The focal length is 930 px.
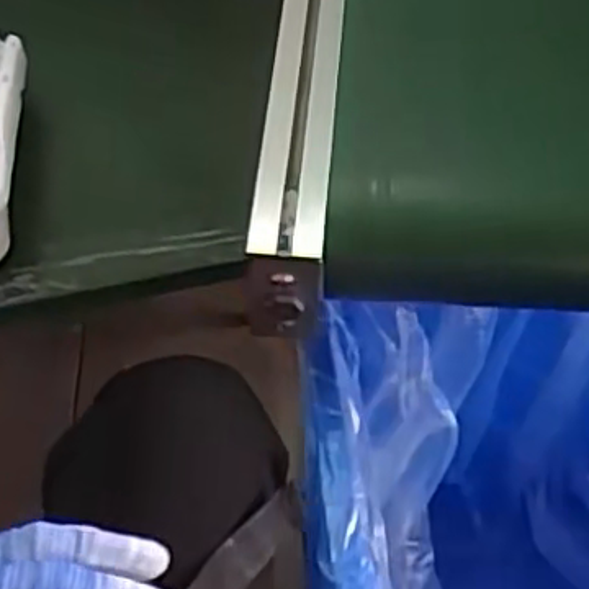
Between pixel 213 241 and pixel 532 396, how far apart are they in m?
0.306

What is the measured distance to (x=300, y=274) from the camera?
1.681 ft

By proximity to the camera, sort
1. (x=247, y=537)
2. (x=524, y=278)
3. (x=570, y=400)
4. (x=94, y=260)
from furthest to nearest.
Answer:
(x=570, y=400) > (x=94, y=260) > (x=524, y=278) > (x=247, y=537)

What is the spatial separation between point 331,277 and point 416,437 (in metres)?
0.205

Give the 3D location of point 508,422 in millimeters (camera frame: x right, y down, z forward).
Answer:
(180, 108, 780)

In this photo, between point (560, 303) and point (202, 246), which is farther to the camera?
point (202, 246)

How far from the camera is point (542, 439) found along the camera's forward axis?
0.817m

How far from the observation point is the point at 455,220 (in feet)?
1.797

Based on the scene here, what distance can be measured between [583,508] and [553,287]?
0.410 m

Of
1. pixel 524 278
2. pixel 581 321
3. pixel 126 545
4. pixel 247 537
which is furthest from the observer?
pixel 581 321

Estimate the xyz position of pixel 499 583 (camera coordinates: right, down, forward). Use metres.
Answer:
(0.198, 0.277, 0.900)

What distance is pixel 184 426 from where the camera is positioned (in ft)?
1.772

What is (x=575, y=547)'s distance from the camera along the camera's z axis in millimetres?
893

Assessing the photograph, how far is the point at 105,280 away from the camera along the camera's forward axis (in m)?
0.623

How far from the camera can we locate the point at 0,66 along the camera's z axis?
27.87 inches

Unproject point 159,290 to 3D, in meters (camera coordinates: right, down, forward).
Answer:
(-0.089, -0.003, 0.629)

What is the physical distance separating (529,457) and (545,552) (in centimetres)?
12.9

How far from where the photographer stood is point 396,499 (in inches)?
29.71

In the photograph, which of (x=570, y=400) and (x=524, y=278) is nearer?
(x=524, y=278)

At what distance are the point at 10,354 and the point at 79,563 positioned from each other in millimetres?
1054

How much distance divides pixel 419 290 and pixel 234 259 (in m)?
0.143

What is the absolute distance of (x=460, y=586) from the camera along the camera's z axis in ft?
2.999
